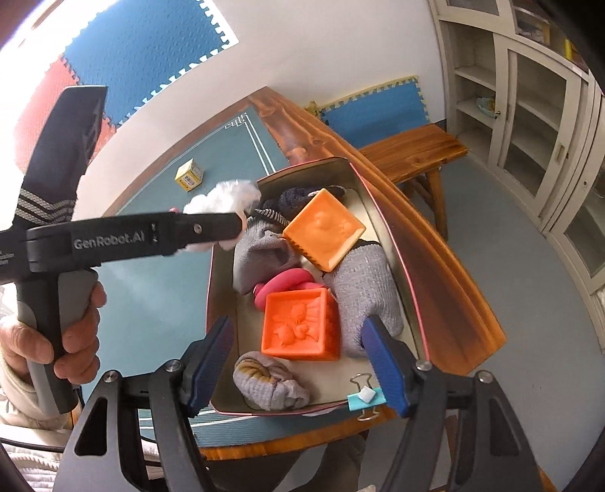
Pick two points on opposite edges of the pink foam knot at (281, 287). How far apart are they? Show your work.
Physical span ≈ 5.8 cm
Endpoints: (254, 299), (312, 275)
Span in pixels = √((312 - 254)² + (299 - 275)²) = 63 px
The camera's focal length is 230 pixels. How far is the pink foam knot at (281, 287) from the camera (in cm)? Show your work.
Depth = focal length × physical span / span in pixels = 230 × 5.8 / 63 = 21.2 cm
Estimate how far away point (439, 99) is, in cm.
91.2
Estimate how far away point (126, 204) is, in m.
0.673
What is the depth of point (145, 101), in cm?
60.3
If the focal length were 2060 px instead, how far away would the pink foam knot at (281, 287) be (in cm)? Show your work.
Depth = focal length × physical span / span in pixels = 2060 × 5.8 / 63 = 189.7 cm
